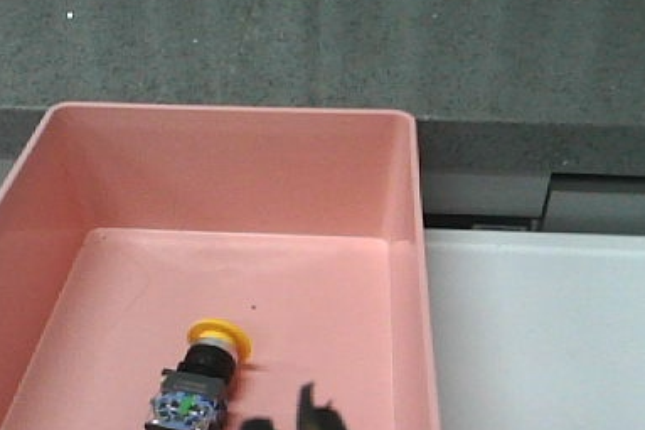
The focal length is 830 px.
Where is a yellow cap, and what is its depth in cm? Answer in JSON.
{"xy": [206, 329], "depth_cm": 47.8}
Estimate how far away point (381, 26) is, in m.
0.65
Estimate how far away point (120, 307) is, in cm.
53.9
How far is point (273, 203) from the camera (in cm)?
57.7
